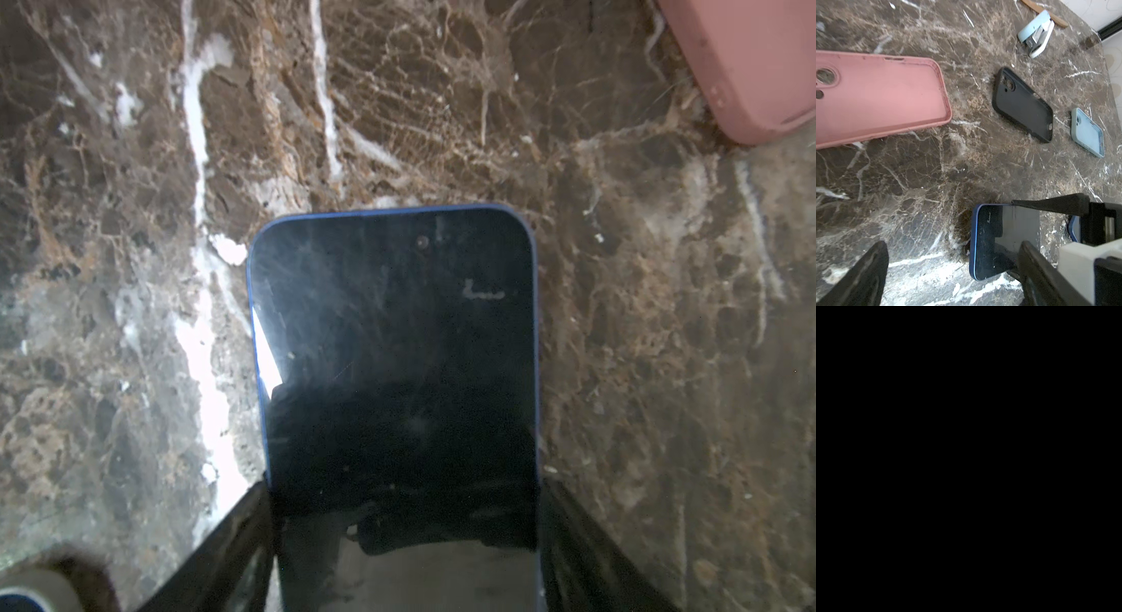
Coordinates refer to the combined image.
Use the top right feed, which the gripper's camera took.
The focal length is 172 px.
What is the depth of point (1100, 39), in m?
0.611
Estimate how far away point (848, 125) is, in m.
0.155
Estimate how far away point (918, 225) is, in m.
0.175
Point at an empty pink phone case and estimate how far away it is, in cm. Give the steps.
Position in the image: (861, 97)
Opposite edges: (853, 53), (870, 139)
Size in the image = sqrt((870 - 853)^2 + (139 - 53)^2) = 88 px
Physical size ≈ 7.9 cm
Depth = focal length * physical size / size in the image = 172 * 7.9 / 88 = 15.4 cm
